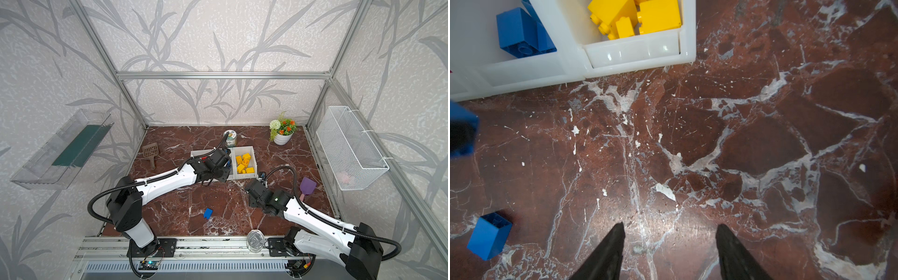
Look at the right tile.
Q: Measured only along the gripper's pointing direction, how far away from the fingertips is the bins at <639, 52> in inches?
A: 4.4in
Q: Which way, and how far, should the hand shift sideways to be centered on the bins at <639, 52> in inches?
A: 1.0in left
Q: My hand camera: how far up or down to the bins at <639, 52> from my aim in inches?
A: 3.6in up
